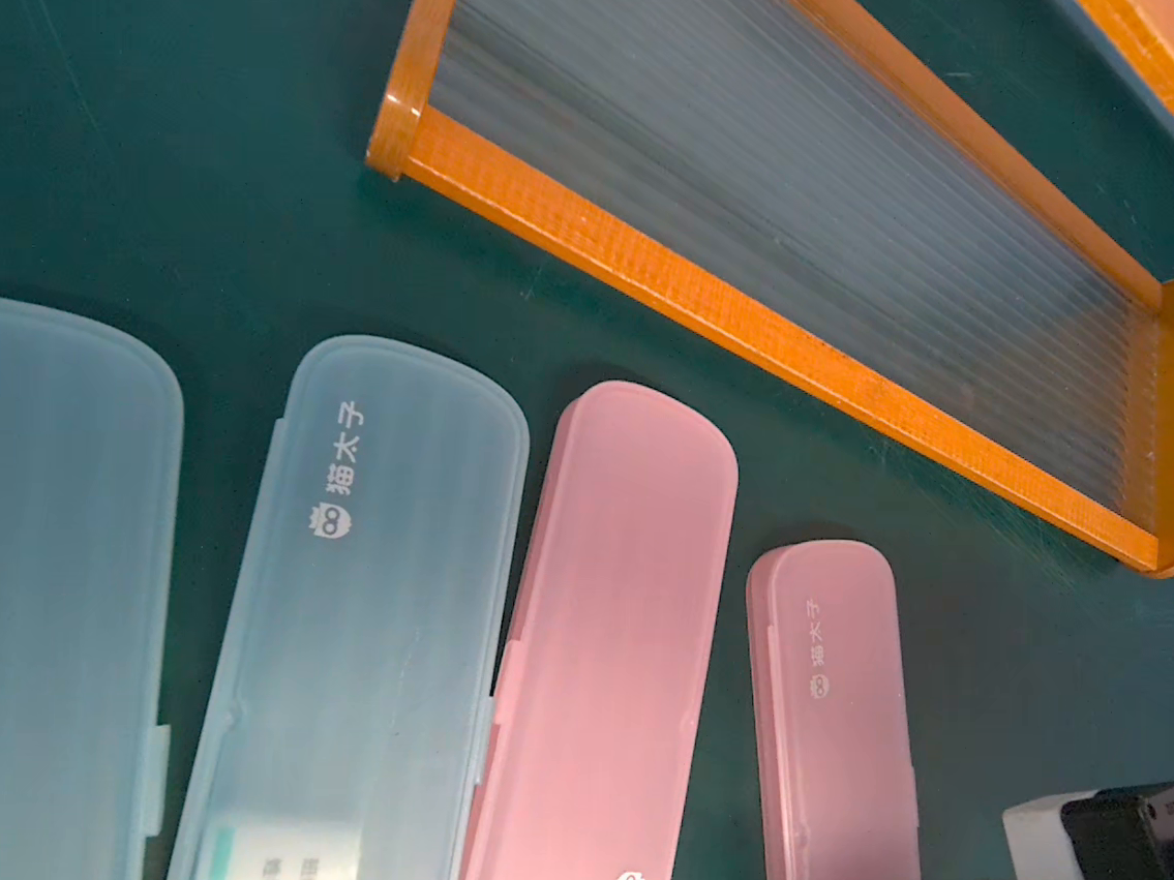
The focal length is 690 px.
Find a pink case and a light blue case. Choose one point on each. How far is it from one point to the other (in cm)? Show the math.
Pink case: at (578, 806), depth ≈ 22.8 cm
Light blue case: at (351, 706), depth ≈ 19.6 cm
Offset in the image plane ≈ 7.3 cm
Depth offset = 22.8 - 19.6 = 3.2 cm
Total distance = sqrt(offset in the image plane^2 + depth offset^2) = sqrt(7.3^2 + 3.2^2) = 8.0 cm
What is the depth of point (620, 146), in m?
0.265
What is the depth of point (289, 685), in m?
0.190
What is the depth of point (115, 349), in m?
0.180
